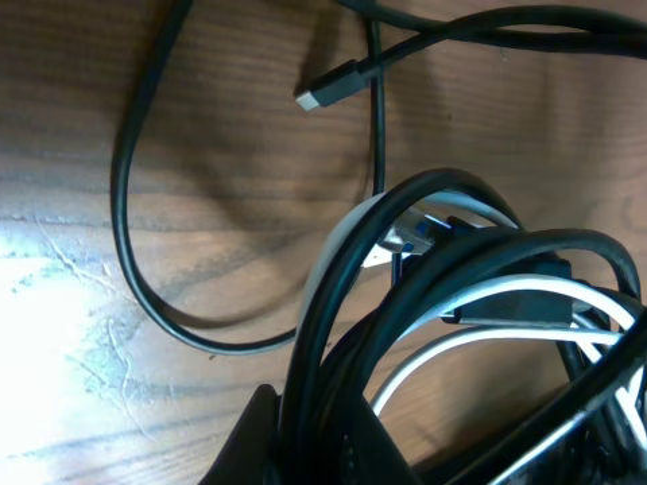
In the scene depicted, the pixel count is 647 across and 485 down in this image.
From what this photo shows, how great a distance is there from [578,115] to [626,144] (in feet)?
0.294

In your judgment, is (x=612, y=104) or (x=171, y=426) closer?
(x=171, y=426)

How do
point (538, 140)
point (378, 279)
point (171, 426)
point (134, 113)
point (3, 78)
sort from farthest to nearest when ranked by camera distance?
point (538, 140) → point (378, 279) → point (171, 426) → point (134, 113) → point (3, 78)

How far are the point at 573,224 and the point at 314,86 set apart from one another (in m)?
0.261

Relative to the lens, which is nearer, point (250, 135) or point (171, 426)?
point (250, 135)

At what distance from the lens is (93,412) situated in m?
0.154

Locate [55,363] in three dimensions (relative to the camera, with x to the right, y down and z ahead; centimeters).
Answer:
(-8.9, 4.0, 13.9)

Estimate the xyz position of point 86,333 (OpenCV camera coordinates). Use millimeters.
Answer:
(-79, 30, 141)

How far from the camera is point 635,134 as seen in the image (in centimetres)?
34.0

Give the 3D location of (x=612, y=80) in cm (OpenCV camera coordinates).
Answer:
(18.5, -10.4, 29.0)

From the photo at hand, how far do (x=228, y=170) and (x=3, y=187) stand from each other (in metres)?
0.067

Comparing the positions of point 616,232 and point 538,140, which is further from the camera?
point 616,232

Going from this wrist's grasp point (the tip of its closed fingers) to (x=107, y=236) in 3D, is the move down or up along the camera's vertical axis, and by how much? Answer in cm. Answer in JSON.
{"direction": "up", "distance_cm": 3.6}

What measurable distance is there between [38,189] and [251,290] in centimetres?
8.5

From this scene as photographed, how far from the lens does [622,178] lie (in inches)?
14.02

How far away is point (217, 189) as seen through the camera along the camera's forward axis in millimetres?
152

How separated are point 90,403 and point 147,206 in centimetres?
7.6

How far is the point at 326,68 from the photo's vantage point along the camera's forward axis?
6.31 inches

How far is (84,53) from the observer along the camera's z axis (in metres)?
0.114

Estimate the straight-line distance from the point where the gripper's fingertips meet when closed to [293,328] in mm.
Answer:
104

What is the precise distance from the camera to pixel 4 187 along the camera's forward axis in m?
0.113

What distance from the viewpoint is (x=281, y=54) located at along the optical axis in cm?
14.8

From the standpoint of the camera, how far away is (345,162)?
182mm

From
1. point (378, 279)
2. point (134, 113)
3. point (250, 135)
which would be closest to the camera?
point (134, 113)

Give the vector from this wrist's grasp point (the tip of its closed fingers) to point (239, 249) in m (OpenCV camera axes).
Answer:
(-0.026, -0.031, 0.071)

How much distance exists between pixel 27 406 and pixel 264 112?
0.127 m

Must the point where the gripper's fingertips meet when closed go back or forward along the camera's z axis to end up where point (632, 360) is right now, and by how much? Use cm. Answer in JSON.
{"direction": "back", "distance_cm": 2.2}
